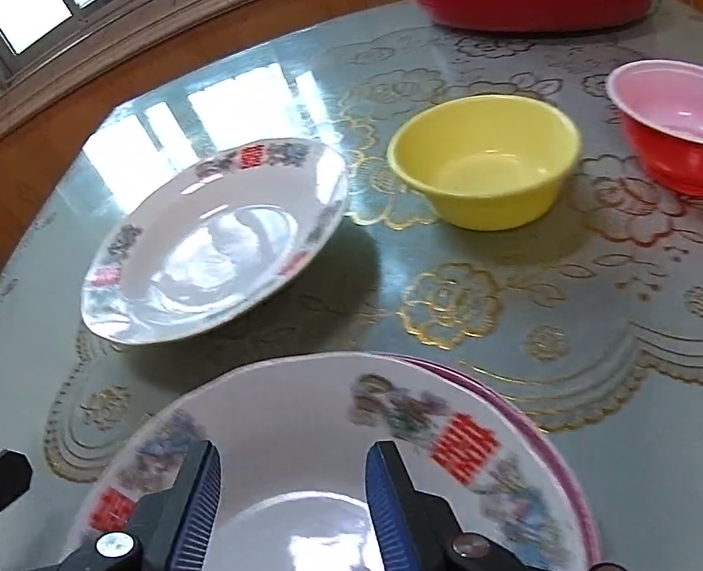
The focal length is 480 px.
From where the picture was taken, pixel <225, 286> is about 0.31m away.
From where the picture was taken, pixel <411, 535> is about 0.08m away.
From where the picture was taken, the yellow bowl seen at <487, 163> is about 0.32m away.
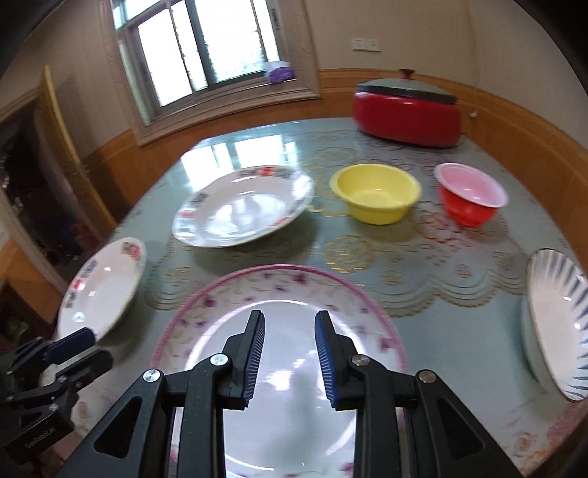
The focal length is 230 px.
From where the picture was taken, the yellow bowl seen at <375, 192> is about 0.31m away.
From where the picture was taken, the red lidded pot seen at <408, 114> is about 0.39m away.
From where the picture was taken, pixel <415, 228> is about 0.26m away.
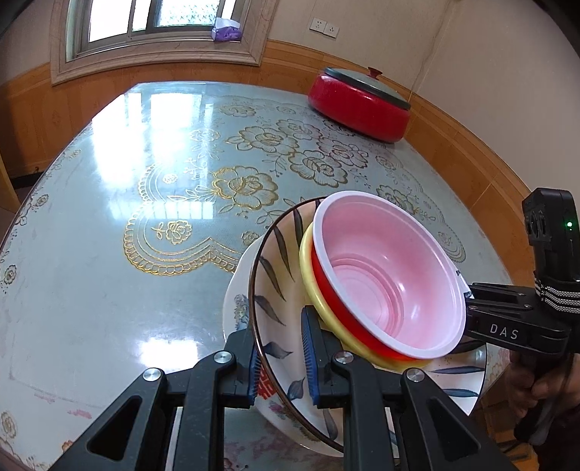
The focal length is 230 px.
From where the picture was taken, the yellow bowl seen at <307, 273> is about 0.11m away.
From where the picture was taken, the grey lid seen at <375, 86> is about 0.51m away.
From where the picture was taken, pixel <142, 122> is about 0.37m away.
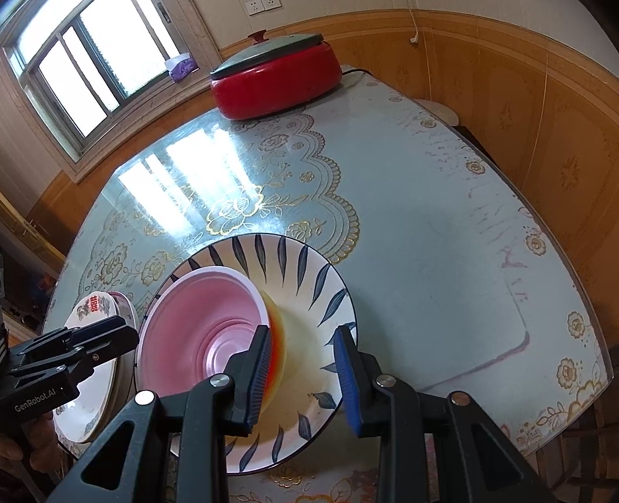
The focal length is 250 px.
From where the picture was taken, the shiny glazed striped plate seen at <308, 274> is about 0.18m away.
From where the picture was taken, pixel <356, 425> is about 0.06m away.
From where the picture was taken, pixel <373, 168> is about 0.30m away.
